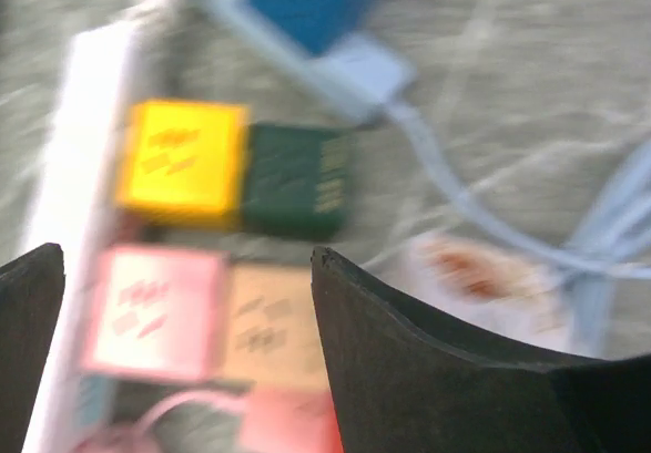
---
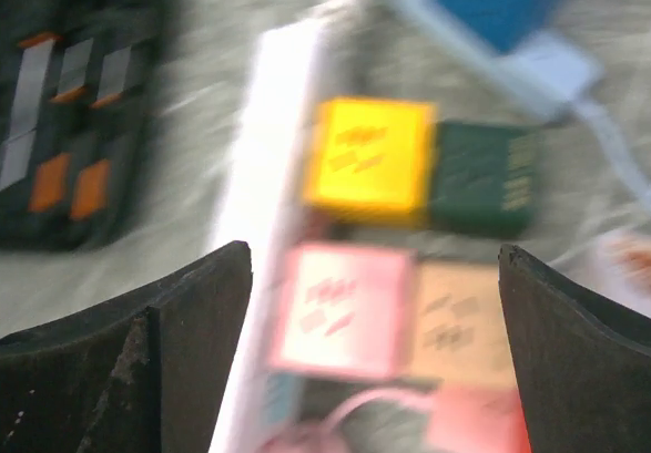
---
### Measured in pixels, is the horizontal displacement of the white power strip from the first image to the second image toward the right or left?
right

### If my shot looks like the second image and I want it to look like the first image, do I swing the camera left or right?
right

